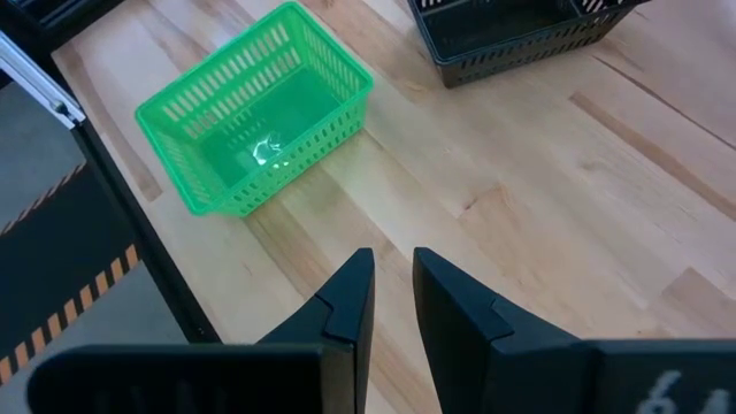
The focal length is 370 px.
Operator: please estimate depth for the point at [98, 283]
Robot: Maybe 1256 millimeters.
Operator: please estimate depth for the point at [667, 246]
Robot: Maybe 247 millimeters.
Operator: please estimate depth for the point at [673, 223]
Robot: Maybe 251 millimeters.
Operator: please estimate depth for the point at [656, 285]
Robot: Maybe 241 millimeters.
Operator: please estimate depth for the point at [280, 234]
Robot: Maybe 297 millimeters.
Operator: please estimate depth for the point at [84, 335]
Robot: Maybe 1201 millimeters.
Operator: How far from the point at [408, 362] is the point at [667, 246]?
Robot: Just about 188 millimeters.
